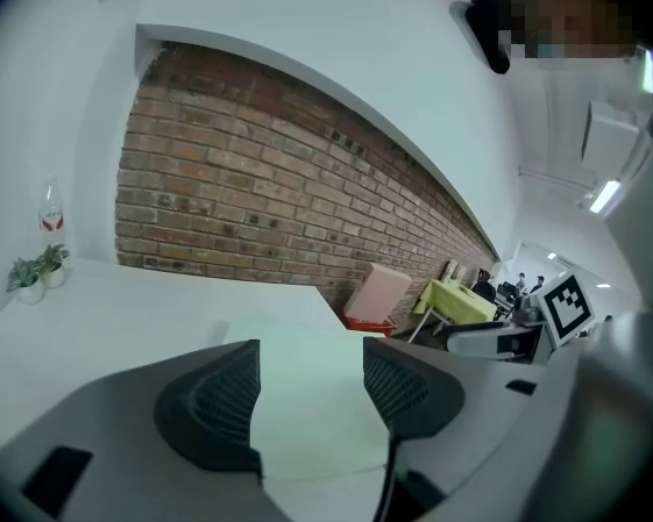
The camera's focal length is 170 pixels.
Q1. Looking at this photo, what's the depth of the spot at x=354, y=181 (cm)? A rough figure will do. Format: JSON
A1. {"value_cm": 75}

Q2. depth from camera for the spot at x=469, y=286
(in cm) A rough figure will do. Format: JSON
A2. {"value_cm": 267}

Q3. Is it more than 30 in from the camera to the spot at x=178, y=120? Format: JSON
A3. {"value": false}

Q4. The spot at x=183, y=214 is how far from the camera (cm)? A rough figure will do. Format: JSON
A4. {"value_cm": 48}

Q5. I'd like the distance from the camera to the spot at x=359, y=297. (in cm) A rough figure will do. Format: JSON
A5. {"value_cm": 86}

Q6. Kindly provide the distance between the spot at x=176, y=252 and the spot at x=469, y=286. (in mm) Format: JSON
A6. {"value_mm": 3790}

